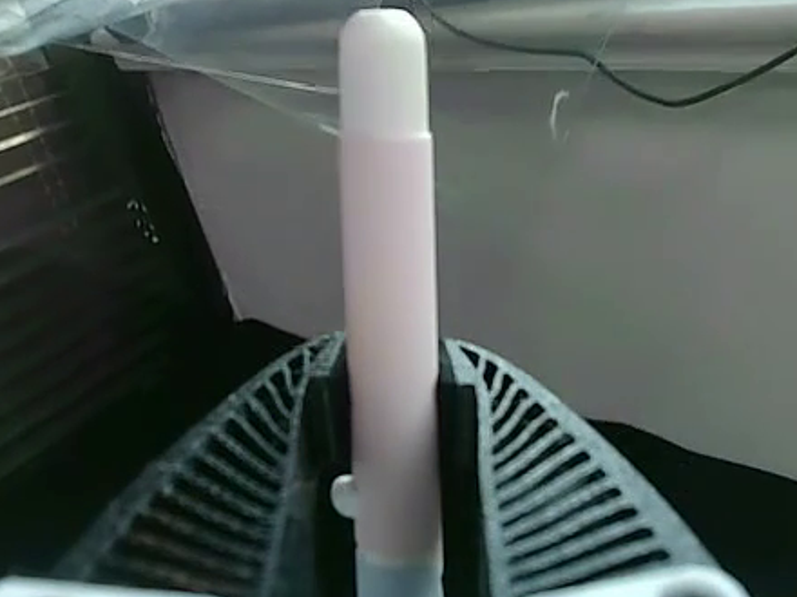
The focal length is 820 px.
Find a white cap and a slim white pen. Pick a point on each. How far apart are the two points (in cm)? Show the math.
White cap: pixel (381, 40), depth: about 12.0 cm
Slim white pen: pixel (384, 131), depth: about 12.1 cm
Offset across the image: about 1.3 cm
Depth offset = 12.1 - 12.0 = 0.1 cm
Straight-line distance = sqrt(offset across the image^2 + depth offset^2) = sqrt(1.3^2 + 0.1^2) = 1.3 cm
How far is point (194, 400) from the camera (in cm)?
68.8
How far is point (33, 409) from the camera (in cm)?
67.0
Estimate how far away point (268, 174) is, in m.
0.622
